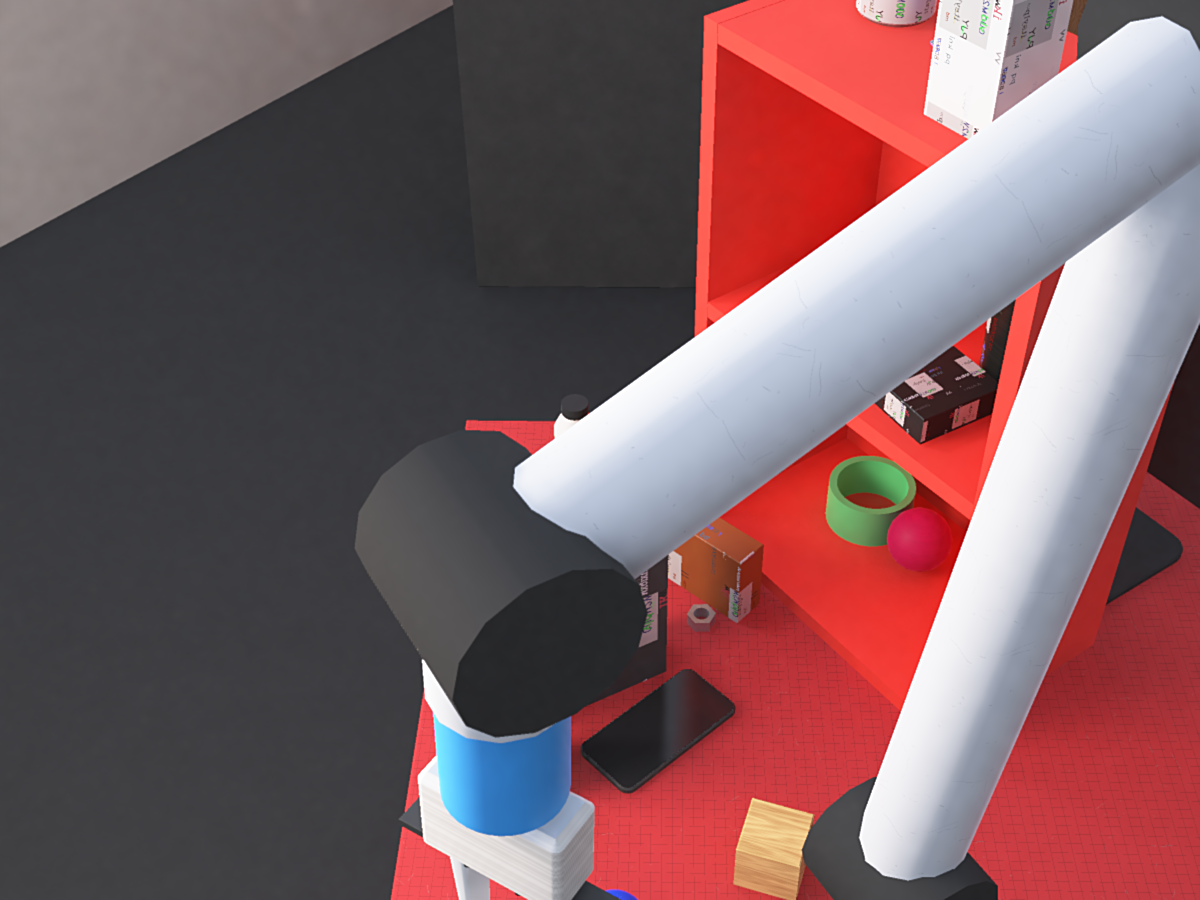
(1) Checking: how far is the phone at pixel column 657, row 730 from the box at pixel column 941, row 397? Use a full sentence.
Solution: As the crow flies, the phone at pixel column 657, row 730 to the box at pixel column 941, row 397 is 0.42 meters.
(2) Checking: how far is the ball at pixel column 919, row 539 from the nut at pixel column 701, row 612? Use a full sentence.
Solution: As the crow flies, the ball at pixel column 919, row 539 to the nut at pixel column 701, row 612 is 0.24 meters.
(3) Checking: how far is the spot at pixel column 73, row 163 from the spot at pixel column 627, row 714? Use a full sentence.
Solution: As the crow flies, the spot at pixel column 73, row 163 to the spot at pixel column 627, row 714 is 2.66 meters.
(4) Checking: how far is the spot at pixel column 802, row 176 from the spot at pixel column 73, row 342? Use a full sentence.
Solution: As the crow flies, the spot at pixel column 802, row 176 to the spot at pixel column 73, row 342 is 2.24 meters.
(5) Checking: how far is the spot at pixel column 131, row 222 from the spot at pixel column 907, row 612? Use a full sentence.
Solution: As the crow flies, the spot at pixel column 131, row 222 to the spot at pixel column 907, row 612 is 2.60 meters.
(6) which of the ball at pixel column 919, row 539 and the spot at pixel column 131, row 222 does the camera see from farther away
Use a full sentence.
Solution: Depth comparison of the ball at pixel column 919, row 539 and the spot at pixel column 131, row 222: the farther is the spot at pixel column 131, row 222.
